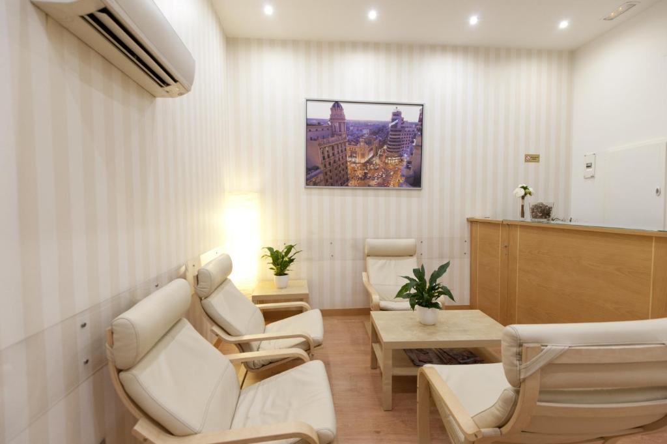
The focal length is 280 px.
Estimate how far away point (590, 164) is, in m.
3.650
